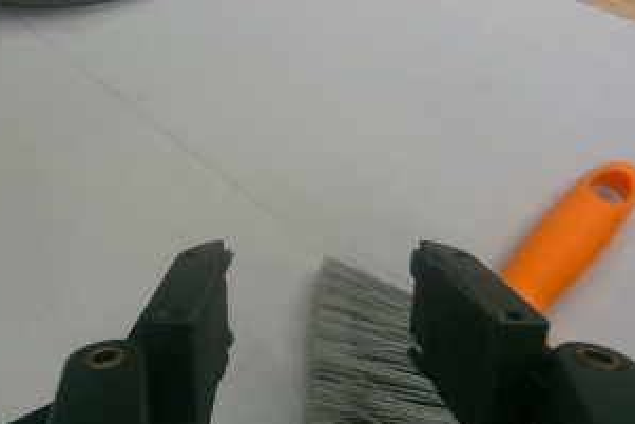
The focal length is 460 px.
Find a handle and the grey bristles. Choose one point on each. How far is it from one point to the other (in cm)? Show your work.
Handle: at (576, 230), depth ≈ 18.0 cm
Grey bristles: at (372, 370), depth ≈ 15.6 cm
Difference in the image plane ≈ 9.9 cm
Depth difference = 18.0 - 15.6 = 2.4 cm
Distance = √(difference in the image plane² + depth difference²) = √(9.9² + 2.4²) = 10.2 cm
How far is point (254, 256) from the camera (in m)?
0.187
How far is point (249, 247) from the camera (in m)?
0.189
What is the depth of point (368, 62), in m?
0.273
